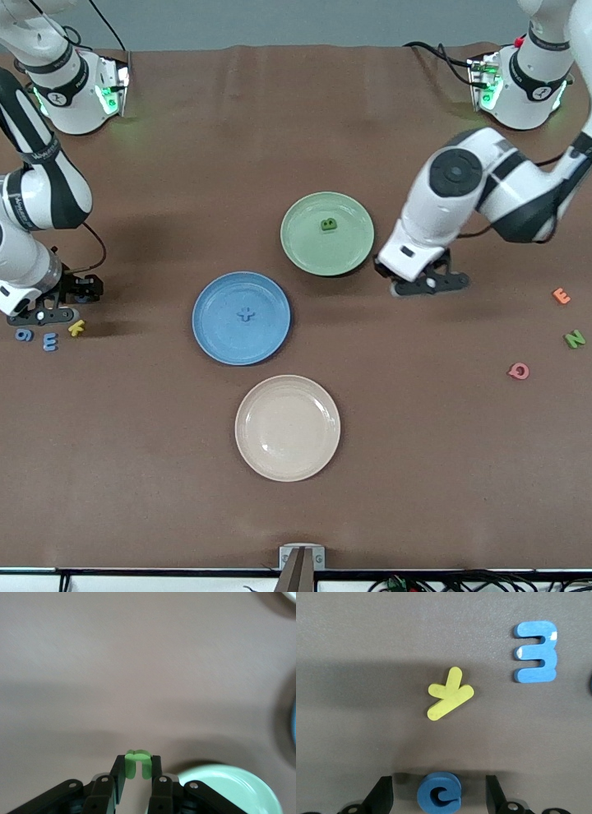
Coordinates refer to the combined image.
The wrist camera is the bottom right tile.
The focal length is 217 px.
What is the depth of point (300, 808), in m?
0.162
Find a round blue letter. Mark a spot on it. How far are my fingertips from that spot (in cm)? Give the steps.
Where the fingertips would meet: pixel (438, 784), depth ≈ 16.4 cm
Round blue letter: pixel (439, 793), depth ≈ 15.0 cm
Ahead = object depth − fingertip depth = 15.0 − 16.4 = -1.4 cm
Right of the fingertips ≈ 0.1 cm
Down from the fingertips ≈ 0.2 cm
Straight-line distance = √(ahead² + right² + down²) = √((-1.4)² + 0.1² + 0.2²) = 1.4 cm
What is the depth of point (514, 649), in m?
0.134
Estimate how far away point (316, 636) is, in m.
0.135
